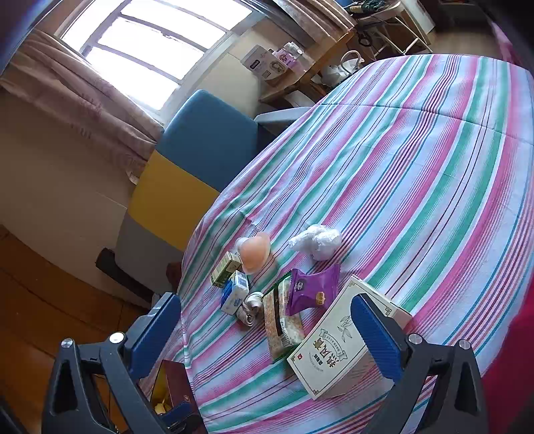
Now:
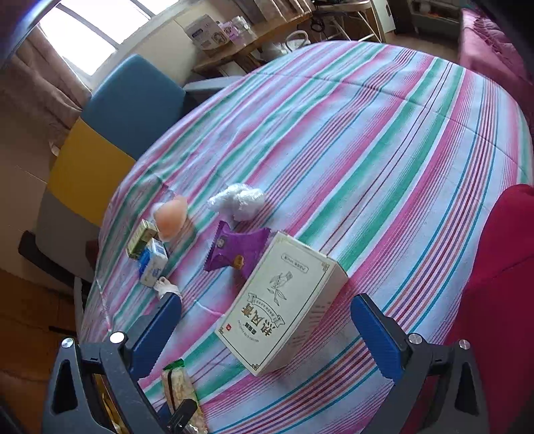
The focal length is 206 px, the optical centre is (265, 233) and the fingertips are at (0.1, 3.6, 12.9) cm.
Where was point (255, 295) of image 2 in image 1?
[326, 331]
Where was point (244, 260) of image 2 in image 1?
[325, 295]
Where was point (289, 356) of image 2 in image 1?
[348, 386]
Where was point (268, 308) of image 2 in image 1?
[336, 343]
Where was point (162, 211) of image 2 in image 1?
[246, 246]
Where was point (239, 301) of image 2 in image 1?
[312, 335]
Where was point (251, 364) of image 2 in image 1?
[313, 389]
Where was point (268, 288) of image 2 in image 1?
[338, 327]
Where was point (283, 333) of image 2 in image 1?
[345, 366]
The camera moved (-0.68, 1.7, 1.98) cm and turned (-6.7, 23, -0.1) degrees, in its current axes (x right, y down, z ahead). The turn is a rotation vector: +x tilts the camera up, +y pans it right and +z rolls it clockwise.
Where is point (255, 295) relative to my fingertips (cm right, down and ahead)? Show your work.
Match in image 1: (326, 331)
Lens distortion: too large to triangulate
Depth by eye ≈ 14.1 cm
Right of the camera ≈ -0.7 cm
Down from the camera ≈ 4.4 cm
From the fingertips = (right, down, depth) - fingertips = (-0.7, 4.4, 14.1) - (0.1, 3.6, 12.9) = (-0.8, 0.8, 1.2) cm
Between the fingers? maybe
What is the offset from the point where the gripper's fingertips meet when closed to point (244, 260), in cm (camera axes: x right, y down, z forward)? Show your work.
Match in image 1: (325, 295)
Lens distortion: too large to triangulate
Depth by eye ≈ 20.4 cm
Right of the camera = (x - centre x) · depth / focal length = (244 - 265) · 20.4 / 206 = -2.1 cm
Down from the camera = (y - centre y) · depth / focal length = (260 - 233) · 20.4 / 206 = 2.7 cm
From the fingertips = (right, down, depth) - fingertips = (-2.1, 2.7, 20.4) - (0.1, 3.6, 12.9) = (-2.2, -0.9, 7.5) cm
Between the fingers? no
